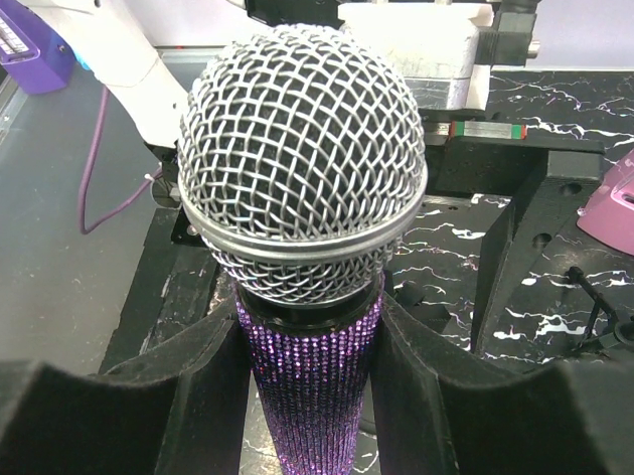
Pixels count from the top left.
distance camera the glittery purple microphone at (301,168)
Measure in centimetres.
6.7 centimetres

Tell me the distance between the spot at (258,301) and the glittery purple microphone at (301,168). Measure in centimetres.
3.9 centimetres

I wonder if the spot at (331,400) is further away from the camera than the spot at (501,86).
no

How much distance lies between the spot at (462,127) and the spot at (252,430), point to point? Measure in centimetres.
41.3 centimetres

Let me know the depth of the spot at (462,127). Measure in centimetres.
16.6 centimetres

Pick the nearer of the spot at (233,382) and the spot at (454,253).
the spot at (233,382)

